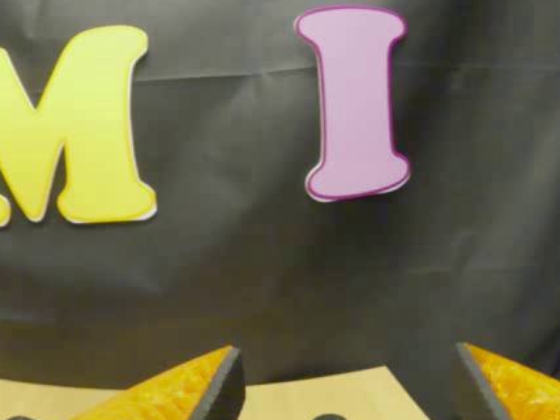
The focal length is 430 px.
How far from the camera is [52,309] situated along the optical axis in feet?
2.09

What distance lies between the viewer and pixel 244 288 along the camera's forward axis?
684mm

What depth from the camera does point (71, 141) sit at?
1.935 ft

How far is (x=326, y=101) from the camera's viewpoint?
0.61m

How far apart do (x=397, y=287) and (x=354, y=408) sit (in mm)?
259

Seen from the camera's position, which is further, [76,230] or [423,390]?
[423,390]

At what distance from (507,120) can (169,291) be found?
686 millimetres

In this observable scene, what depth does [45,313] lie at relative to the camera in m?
0.64

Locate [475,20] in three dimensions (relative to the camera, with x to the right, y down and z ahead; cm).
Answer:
(34.4, -39.0, 62.5)

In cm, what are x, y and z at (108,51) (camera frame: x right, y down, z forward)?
(-27.7, -27.0, 57.6)

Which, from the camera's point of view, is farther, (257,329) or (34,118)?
(257,329)

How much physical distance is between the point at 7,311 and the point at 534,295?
1.04 m

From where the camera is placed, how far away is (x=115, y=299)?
0.65 metres

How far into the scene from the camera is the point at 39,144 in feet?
1.91

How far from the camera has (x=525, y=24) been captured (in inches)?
24.89

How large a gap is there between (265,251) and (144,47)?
412mm

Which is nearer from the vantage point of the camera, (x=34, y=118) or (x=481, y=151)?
(x=34, y=118)

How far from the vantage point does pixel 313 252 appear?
683mm

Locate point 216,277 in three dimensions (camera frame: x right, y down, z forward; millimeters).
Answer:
(-106, 124, 669)

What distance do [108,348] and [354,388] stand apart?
44.8cm

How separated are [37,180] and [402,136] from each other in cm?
60.1
